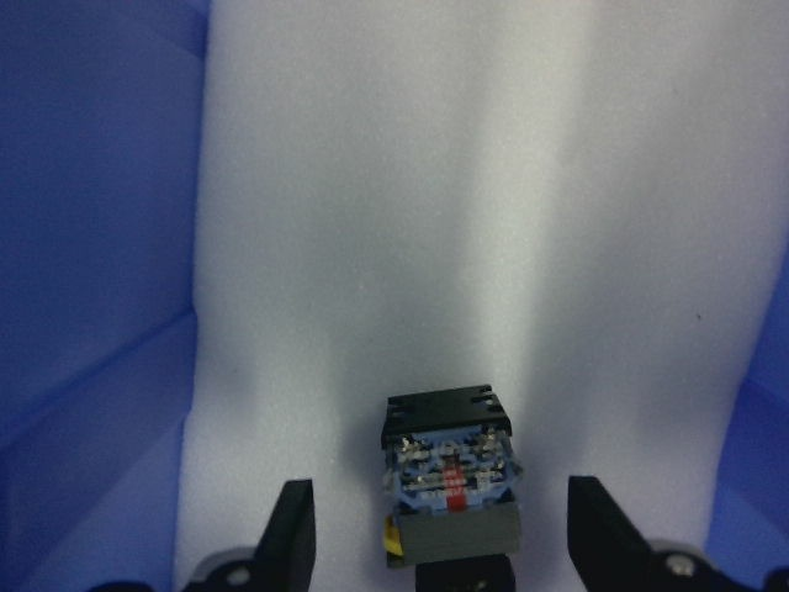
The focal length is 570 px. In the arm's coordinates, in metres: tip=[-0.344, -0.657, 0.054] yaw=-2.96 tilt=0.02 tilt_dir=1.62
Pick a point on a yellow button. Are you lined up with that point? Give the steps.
Yellow button: pixel (392, 538)
Where the gripper would land: (439, 502)
Gap right in the picture ≈ -0.013 m
Gap up in the picture ≈ -0.011 m
Picture right, in the arm's axes = (cos(yaw), sin(yaw)) = (cos(-2.96), sin(-2.96)) = (-0.984, -0.181)
Picture up, in the arm's axes = (-sin(yaw), cos(yaw)) = (0.181, -0.984)
Move = gap right × picture right + gap up × picture up = -0.013 × (-0.984, -0.181) + (-0.011) × (0.181, -0.984) = (0.011, 0.013) m
Target = tip + move = (-0.344, -0.657) + (0.011, 0.013) = (-0.333, -0.644) m
Distance to move = √(0.011² + 0.013²) = 0.017 m
Lined up (within 0.02 m)? 0.017 < 0.02, so yes
